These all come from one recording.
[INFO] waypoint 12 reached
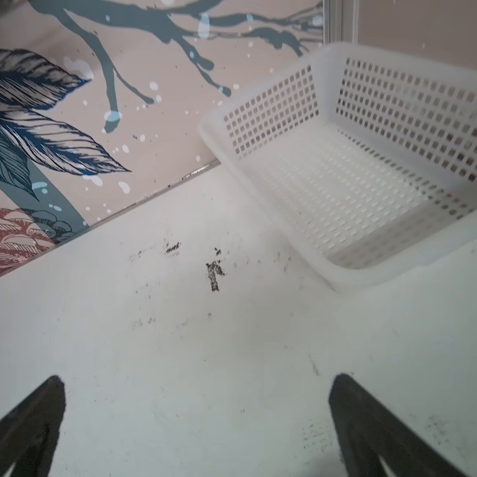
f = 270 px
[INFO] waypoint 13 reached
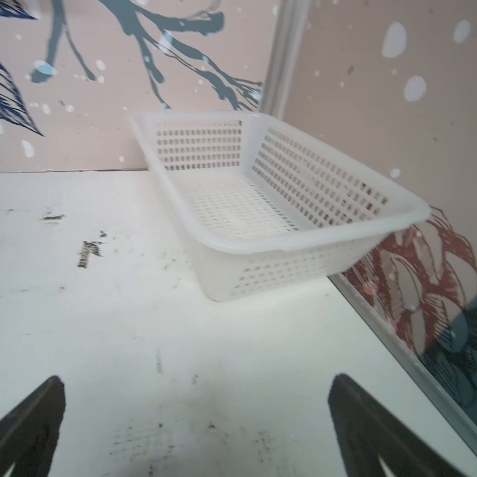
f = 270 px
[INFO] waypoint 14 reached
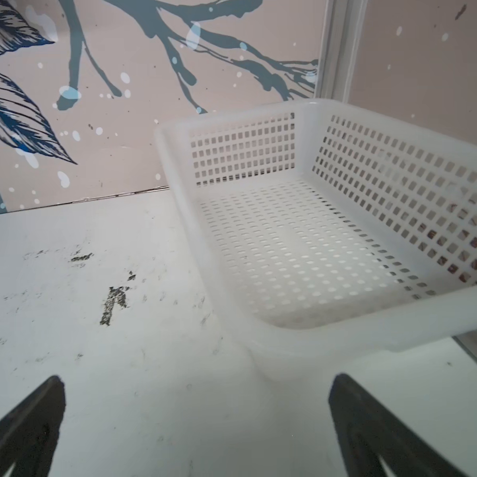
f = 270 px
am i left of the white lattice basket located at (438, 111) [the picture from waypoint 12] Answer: yes
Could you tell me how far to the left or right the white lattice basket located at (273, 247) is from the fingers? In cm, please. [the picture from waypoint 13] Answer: right 5.8 centimetres
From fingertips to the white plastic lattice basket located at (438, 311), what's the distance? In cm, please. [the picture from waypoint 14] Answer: 11.0 centimetres
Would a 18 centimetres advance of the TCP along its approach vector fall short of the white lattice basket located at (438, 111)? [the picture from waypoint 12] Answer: yes
